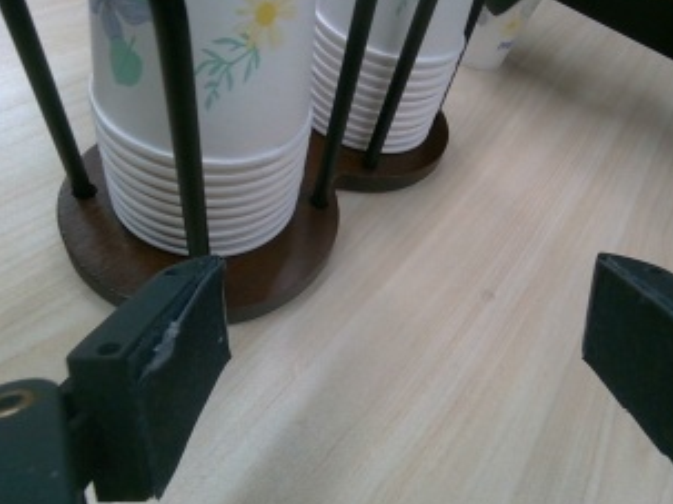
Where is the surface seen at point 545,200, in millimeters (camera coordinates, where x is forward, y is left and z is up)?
(263, -116, 28)

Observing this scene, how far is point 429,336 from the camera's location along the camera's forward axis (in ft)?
0.627

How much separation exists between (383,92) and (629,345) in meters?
0.156

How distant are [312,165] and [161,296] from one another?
0.487ft

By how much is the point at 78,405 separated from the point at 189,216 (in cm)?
7.3

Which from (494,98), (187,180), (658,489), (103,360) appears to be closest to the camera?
(103,360)

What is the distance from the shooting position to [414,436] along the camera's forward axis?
6.46 inches

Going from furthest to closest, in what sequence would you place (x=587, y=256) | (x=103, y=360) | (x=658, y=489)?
(x=587, y=256) → (x=658, y=489) → (x=103, y=360)

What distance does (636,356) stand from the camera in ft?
0.259

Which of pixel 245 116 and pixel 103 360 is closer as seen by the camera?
pixel 103 360

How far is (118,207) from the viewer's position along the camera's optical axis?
0.175 metres

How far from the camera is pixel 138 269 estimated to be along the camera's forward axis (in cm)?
17.0

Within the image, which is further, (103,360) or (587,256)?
(587,256)

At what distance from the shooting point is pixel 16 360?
6.08 inches

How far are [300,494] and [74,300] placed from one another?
10.1cm

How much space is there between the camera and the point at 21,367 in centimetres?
15.3

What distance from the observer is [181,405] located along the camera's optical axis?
78 mm

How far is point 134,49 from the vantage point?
0.410ft

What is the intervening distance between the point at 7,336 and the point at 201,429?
7.0cm

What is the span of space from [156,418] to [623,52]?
50.3cm

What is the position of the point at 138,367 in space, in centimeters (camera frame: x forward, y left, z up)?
(6.7, 2.7, -1.6)

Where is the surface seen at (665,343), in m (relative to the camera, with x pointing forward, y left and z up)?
(0.072, -0.051, -0.014)

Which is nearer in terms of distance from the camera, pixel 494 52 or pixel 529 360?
pixel 529 360
